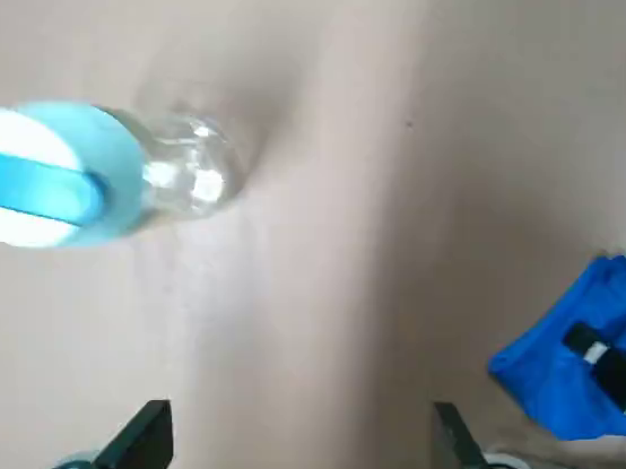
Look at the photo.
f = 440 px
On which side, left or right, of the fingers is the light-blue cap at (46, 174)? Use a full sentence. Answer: Aligning the TCP with the light-blue cap at (46, 174) requires a shift to the left.
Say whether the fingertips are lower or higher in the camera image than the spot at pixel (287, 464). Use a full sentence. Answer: In the camera image, the fingertips appear higher than the spot at pixel (287, 464).
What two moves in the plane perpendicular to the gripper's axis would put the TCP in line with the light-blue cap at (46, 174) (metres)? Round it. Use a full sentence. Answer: The in-plane displacement from the gripper axis to the light-blue cap at (46, 174) amounts to 0.10 m left and 0.08 m up.
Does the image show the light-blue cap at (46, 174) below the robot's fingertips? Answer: No.
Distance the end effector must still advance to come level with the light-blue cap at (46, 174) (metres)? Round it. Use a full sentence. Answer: Ignoring sideways offset, the light-blue cap at (46, 174) is ahead of the fingertips along the gripper's pointing direction by 0.02 m.
